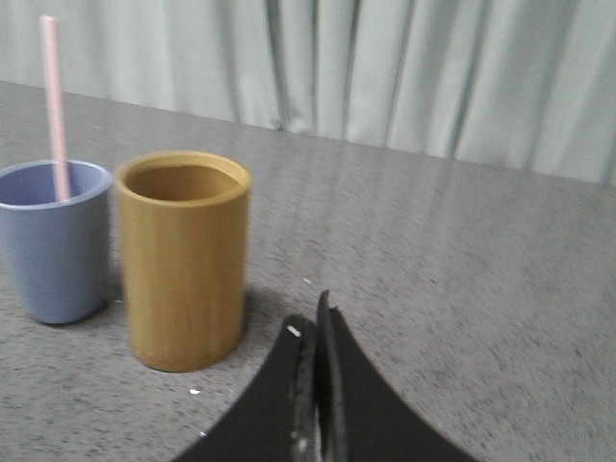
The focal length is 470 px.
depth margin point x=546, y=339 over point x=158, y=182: 5.7 centimeters
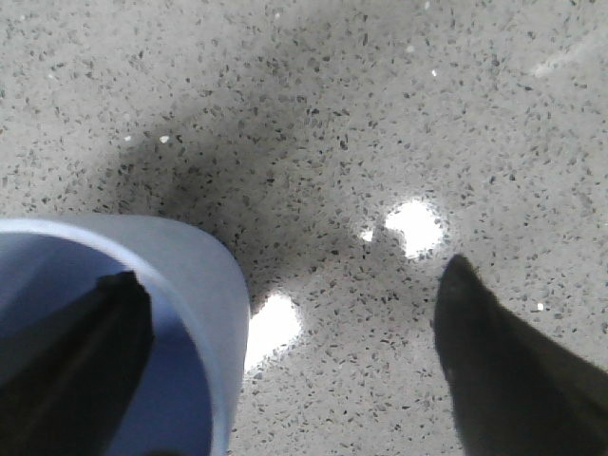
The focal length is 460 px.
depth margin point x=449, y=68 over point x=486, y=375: 10.1 centimeters
